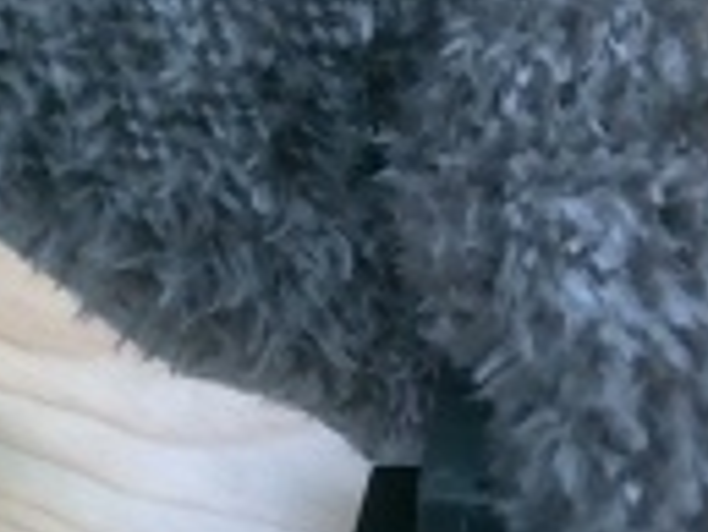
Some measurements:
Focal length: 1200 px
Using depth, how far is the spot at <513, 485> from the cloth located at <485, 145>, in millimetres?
27
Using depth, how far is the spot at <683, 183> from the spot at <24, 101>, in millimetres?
52
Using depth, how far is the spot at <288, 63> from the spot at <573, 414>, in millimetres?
41
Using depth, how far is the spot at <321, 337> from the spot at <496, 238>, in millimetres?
25
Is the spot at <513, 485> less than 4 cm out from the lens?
Nope
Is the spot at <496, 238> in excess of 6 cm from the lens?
Yep
